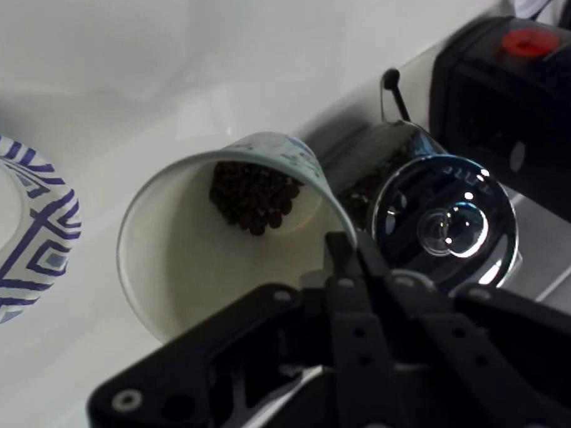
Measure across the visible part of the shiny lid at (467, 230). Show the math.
Real span: about 12.1 cm
Edge pixels: (380, 190), (516, 253)
Span in pixels = sqrt((516 - 380)^2 + (253 - 190)^2) = 150 px
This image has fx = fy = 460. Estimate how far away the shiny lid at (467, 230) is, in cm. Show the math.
Distance = focal length * real span / span in pixels = 460 * 12.1 / 150 = 37.1 cm
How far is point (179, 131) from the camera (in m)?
0.351
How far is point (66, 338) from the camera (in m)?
0.405
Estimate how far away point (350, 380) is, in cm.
8.2
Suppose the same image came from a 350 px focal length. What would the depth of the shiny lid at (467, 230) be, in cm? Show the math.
Distance = focal length * real span / span in pixels = 350 * 12.1 / 150 = 28.2 cm
